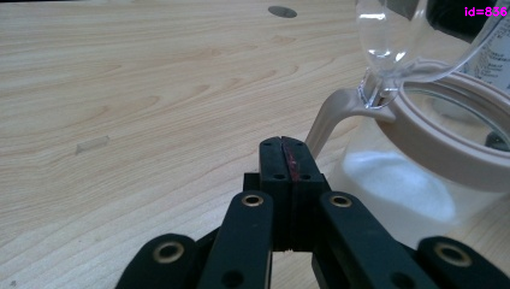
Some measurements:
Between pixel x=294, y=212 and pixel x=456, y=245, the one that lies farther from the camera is pixel x=294, y=212.
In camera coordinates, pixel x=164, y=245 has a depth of 0.061 metres.
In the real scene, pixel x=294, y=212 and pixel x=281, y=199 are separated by 0.006 metres, point to point.
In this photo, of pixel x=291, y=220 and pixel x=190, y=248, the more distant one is pixel x=291, y=220.
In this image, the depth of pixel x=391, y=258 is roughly 0.054 metres.
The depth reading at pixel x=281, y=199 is 0.085 metres.
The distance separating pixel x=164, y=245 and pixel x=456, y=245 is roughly 0.068 metres.
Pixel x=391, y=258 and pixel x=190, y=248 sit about 0.044 metres from each other.
